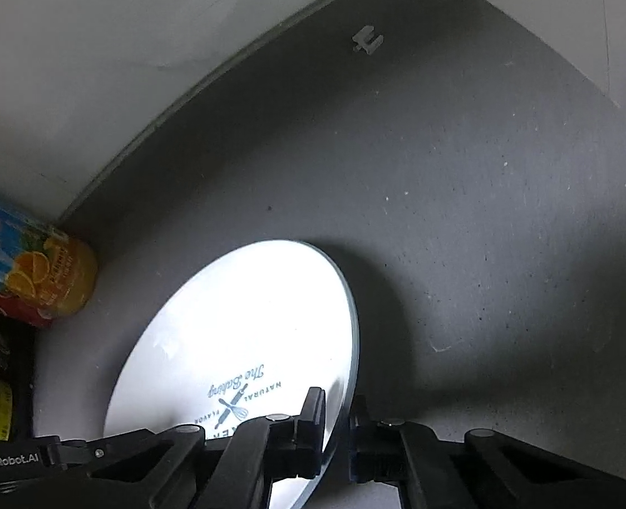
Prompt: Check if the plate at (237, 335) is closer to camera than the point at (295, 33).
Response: yes

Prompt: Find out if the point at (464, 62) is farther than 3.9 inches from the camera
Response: yes

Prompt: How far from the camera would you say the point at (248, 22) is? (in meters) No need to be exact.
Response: 0.29

